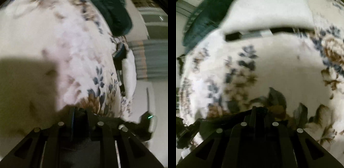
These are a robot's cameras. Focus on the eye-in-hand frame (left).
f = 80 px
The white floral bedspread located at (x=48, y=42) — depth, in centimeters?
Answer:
9.6 centimeters or so.
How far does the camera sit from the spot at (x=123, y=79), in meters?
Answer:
About 0.394 meters from the camera.
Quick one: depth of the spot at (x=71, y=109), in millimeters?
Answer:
Maybe 108 millimeters.
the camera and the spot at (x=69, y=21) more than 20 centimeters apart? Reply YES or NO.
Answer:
NO
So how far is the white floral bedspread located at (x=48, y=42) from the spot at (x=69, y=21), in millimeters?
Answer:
The distance is about 85 millimeters.
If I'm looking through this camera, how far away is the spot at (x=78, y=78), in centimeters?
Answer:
14.5 centimeters, roughly.
